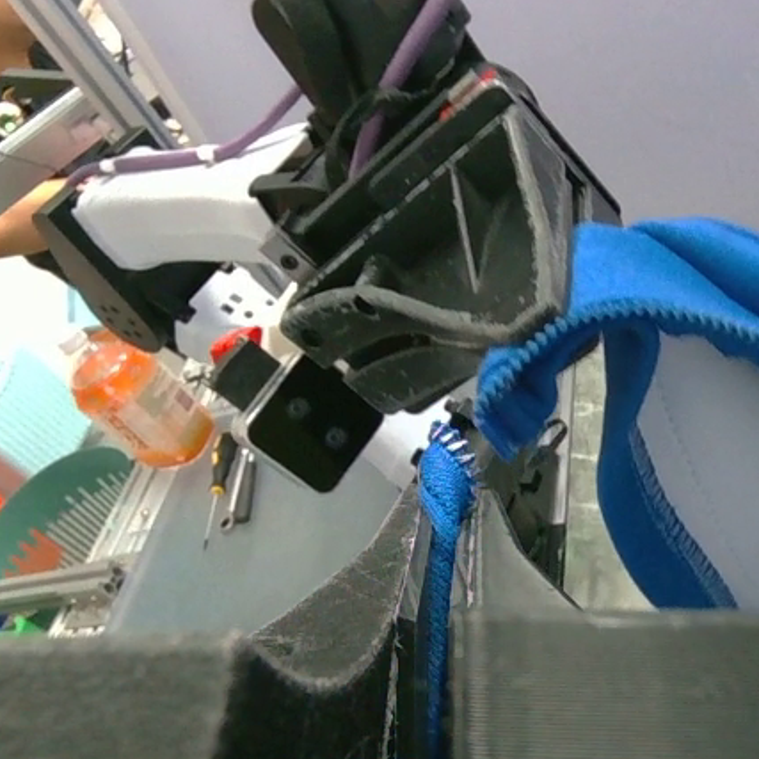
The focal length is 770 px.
- fingertip advance needed to reach the zipper teeth at x=639, y=310: 3.8 cm
- fingertip-to-zipper teeth at x=639, y=310 lateral offset: 3.7 cm right
